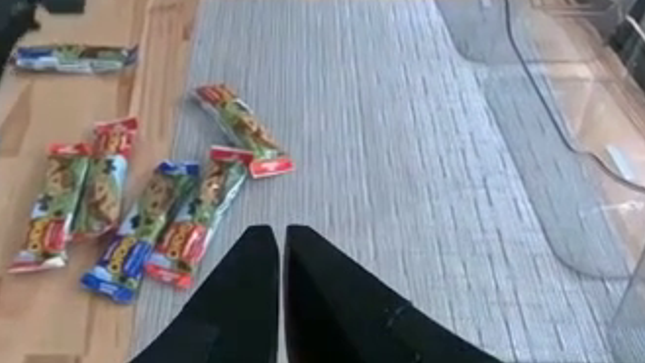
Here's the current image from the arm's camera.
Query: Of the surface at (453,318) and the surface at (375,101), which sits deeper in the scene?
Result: The surface at (375,101).
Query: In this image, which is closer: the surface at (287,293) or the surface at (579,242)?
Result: The surface at (287,293).
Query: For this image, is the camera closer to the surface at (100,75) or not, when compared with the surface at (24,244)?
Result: No.
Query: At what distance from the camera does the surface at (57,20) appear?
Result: Around 67.6 cm.
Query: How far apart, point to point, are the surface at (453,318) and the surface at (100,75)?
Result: Around 40.2 cm.
